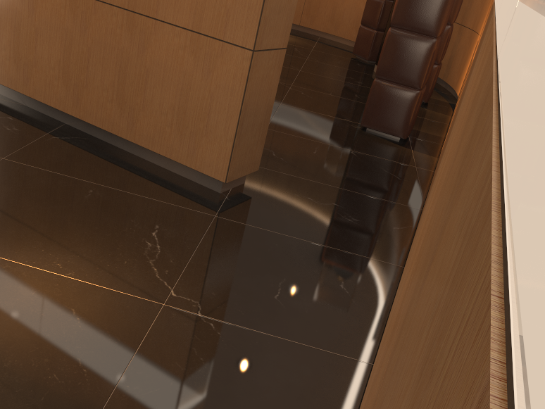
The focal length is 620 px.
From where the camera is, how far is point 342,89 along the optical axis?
25.3 feet

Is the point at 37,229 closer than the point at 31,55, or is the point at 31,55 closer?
the point at 37,229

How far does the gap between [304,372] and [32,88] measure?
3.11 meters

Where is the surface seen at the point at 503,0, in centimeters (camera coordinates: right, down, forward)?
(71, -63, 193)

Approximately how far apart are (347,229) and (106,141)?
5.84 ft

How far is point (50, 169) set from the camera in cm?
370

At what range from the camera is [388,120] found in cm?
601

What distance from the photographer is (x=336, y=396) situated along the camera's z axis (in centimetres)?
243

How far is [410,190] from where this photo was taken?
4.83 m

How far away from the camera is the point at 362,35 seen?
33.1 feet

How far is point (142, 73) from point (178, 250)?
54.0 inches

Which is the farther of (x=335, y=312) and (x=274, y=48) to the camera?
(x=274, y=48)

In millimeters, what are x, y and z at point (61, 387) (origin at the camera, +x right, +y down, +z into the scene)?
(-723, 627, 2133)

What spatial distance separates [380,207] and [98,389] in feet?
8.69

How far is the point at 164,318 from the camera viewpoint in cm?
263

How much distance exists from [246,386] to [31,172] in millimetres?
2016

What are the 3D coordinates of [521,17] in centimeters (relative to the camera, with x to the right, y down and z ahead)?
(30, -22, 75)

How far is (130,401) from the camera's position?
2.15 m

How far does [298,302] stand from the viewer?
2.98 metres

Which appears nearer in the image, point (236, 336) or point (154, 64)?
point (236, 336)

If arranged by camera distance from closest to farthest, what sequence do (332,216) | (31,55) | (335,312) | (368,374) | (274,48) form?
1. (368,374)
2. (335,312)
3. (274,48)
4. (332,216)
5. (31,55)

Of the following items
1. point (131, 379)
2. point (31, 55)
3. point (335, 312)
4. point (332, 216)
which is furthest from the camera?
point (31, 55)

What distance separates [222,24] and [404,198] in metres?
1.92
